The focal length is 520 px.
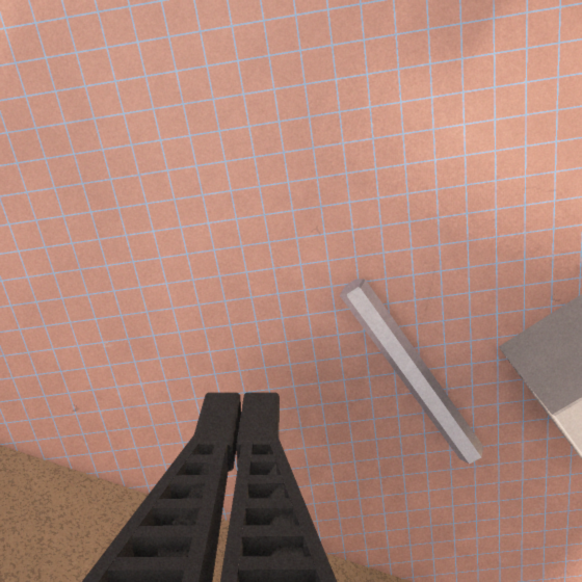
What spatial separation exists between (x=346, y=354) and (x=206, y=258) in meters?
0.05

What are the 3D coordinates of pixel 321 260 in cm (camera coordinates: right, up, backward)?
(0.9, 0.9, -15.3)

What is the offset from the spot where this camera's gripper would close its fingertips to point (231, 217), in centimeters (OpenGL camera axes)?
(-0.6, 4.6, -3.2)

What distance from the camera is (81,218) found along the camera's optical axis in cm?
14.9

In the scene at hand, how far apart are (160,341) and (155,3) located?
9.3cm

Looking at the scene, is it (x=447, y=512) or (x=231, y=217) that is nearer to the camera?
(x=231, y=217)

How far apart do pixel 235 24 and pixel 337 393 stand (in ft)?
0.36

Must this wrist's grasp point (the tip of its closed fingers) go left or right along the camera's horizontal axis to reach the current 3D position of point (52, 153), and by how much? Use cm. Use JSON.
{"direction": "left", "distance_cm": 5.4}

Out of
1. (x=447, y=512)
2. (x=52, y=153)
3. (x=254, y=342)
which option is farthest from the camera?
(x=447, y=512)

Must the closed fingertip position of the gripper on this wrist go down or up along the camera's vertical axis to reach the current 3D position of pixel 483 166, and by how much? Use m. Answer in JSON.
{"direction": "up", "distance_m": 0.059}

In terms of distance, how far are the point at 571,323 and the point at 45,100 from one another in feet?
0.51

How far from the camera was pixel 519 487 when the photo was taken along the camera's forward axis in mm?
182

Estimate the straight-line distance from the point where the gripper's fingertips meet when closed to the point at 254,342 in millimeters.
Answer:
47

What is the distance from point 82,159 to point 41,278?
39 mm

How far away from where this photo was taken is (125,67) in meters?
0.13

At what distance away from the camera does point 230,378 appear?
16.7 centimetres

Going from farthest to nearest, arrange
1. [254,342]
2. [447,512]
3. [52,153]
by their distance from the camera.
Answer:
1. [447,512]
2. [254,342]
3. [52,153]

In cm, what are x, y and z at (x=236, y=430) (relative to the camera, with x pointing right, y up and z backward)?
(-1.1, -2.8, -10.6)

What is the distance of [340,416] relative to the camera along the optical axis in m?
0.17

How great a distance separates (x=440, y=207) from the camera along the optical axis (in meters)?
0.15

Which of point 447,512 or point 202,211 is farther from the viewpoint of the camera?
point 447,512

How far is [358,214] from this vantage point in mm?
148

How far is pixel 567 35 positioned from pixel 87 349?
0.16 m

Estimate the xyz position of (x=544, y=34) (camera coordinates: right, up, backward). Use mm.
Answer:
(63, 64, -131)

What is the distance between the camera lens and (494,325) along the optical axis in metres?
0.16

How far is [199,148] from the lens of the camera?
0.14 metres
